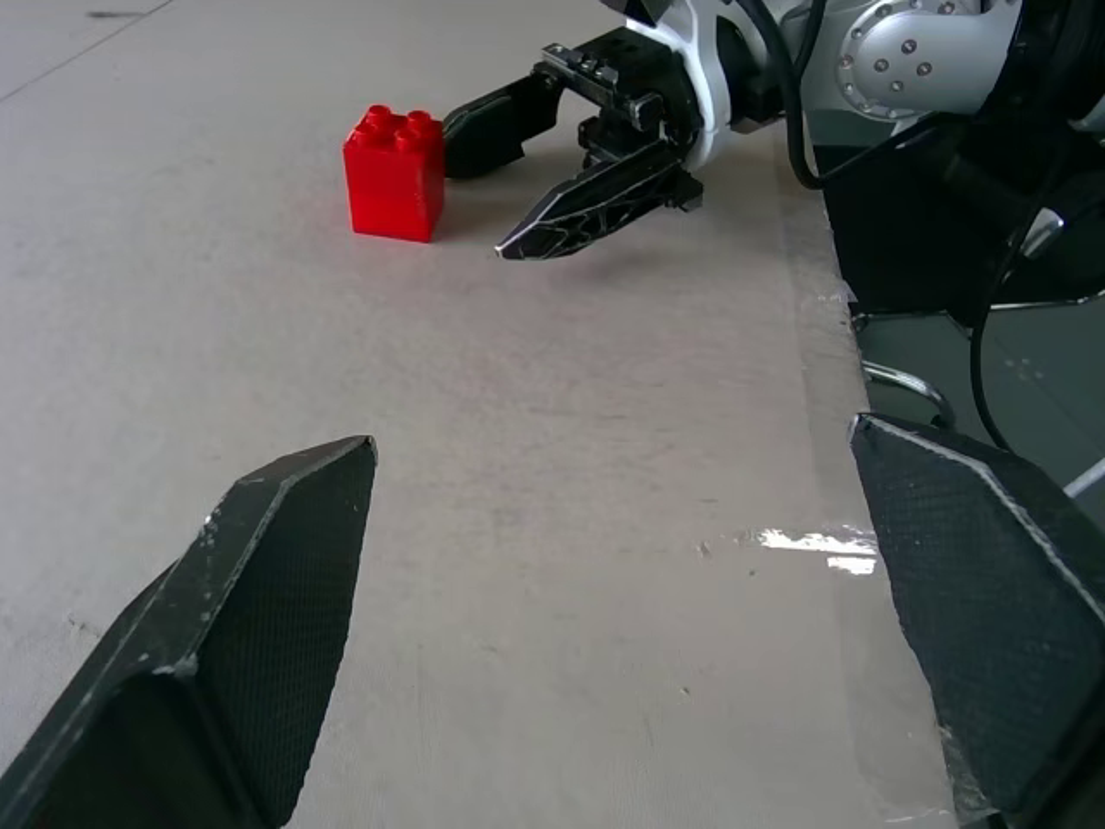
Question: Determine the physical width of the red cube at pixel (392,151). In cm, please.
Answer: ~3.9 cm

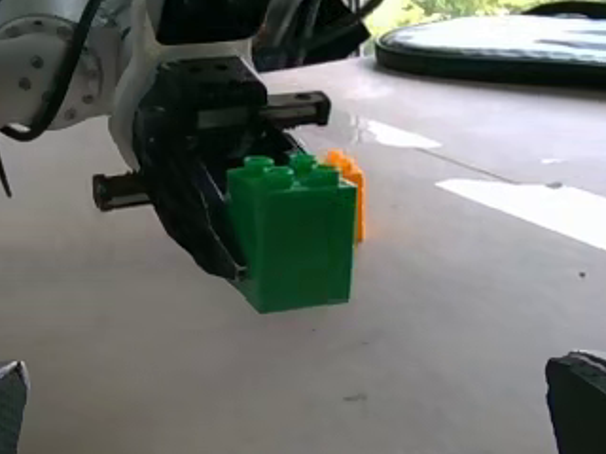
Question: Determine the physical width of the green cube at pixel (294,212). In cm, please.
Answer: ~3.6 cm

